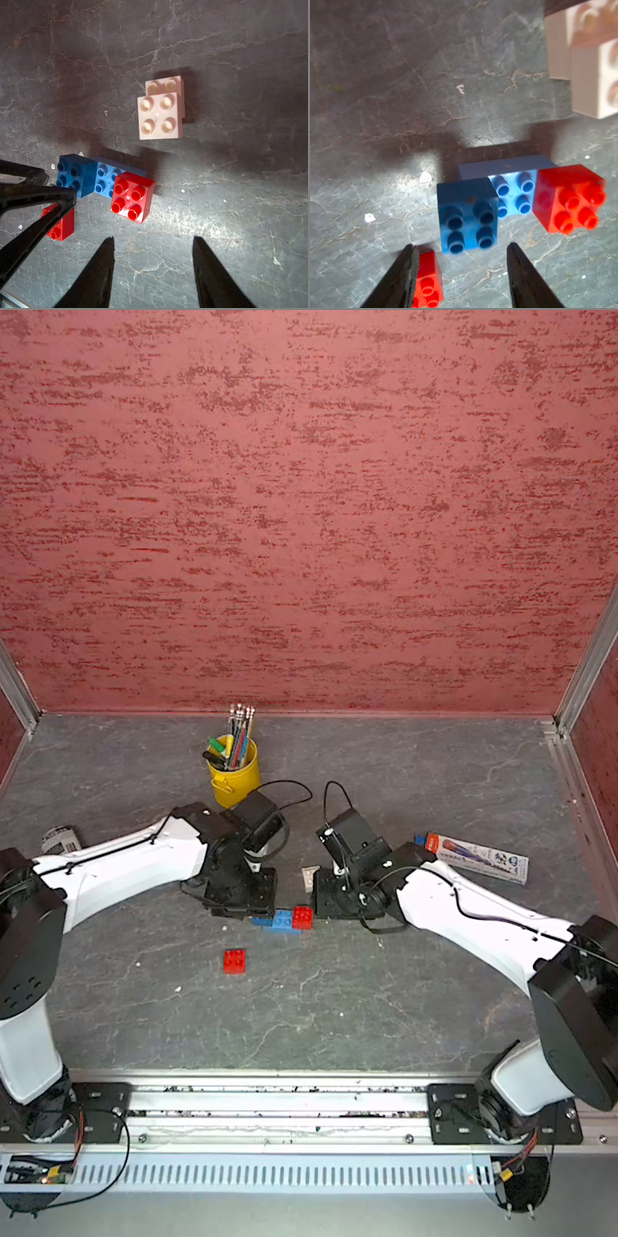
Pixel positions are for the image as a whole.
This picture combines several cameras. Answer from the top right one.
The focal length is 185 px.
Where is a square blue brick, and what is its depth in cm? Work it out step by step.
Pixel: (468, 215)
Edge pixels: (438, 218), (497, 213)
Size in the image = √((497 − 438)² + (218 − 213)²) = 59 px
True size ≈ 3.0 cm
Distance from the camera = focal length × true size ÷ size in the image = 185 × 3.0 ÷ 59 = 9.4 cm
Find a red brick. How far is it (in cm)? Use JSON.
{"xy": [567, 198], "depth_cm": 10.0}
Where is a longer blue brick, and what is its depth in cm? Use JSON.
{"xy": [513, 195], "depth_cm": 12.0}
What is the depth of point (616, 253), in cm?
20.3
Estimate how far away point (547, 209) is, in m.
0.111
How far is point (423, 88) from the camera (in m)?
0.105
